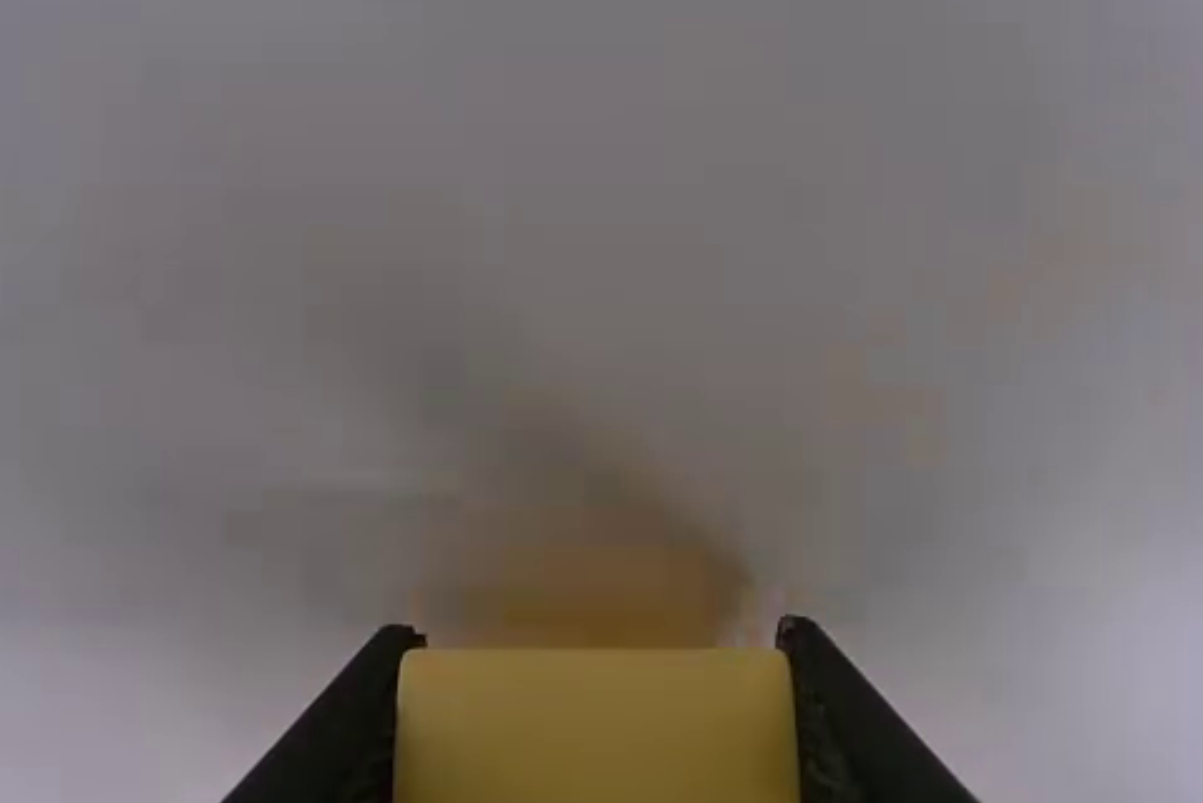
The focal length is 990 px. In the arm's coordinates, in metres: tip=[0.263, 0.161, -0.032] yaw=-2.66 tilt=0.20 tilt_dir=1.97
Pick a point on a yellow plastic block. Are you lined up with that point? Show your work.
Yellow plastic block: at (595, 786)
Where the gripper would land: (594, 678)
Error right in the picture ≈ 0.001 m
Error up in the picture ≈ 0.006 m (measured in the arm's xy plane; from this camera angle, the point appears below the landing spot)
Picture right, in the arm's axes = (cos(yaw), sin(yaw)) = (cos(-2.66), sin(-2.66)) = (-0.886, -0.463)
Picture up, in the arm's axes = (-sin(yaw), cos(yaw)) = (0.463, -0.886)
Move = error right × picture right + error up × picture up = 0.001 × (-0.886, -0.463) + 0.006 × (0.463, -0.886) = (0.002, -0.006) m
Target = tip + move = (0.263, 0.161) + (0.002, -0.006) = (0.265, 0.155) m
Distance to move = √(0.002² + (-0.006)²) = 0.006 m
Lined up (within 0.02 m)? 0.006 < 0.02, so yes
